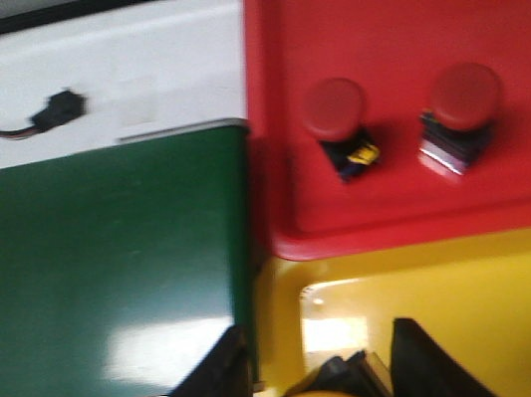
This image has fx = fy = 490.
**Question:** Width of the red button at pixel (468, 90) please. Answer in mm. No need to be exact.
**Answer:** 36mm

**Question:** So how far away from us is the red button at pixel (468, 90) in this picture, in mm? No need to be exact.
**Answer:** 263mm

